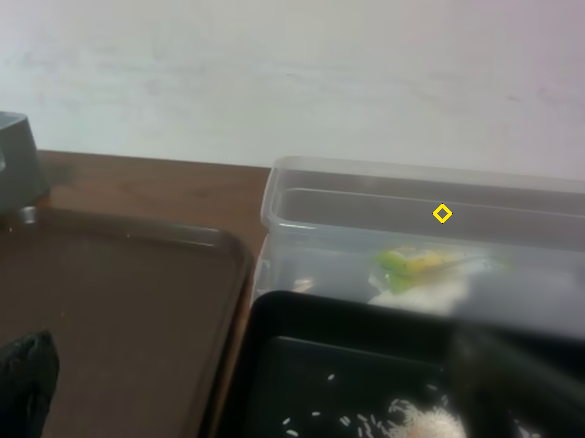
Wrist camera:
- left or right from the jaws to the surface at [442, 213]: right
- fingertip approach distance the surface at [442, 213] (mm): 279
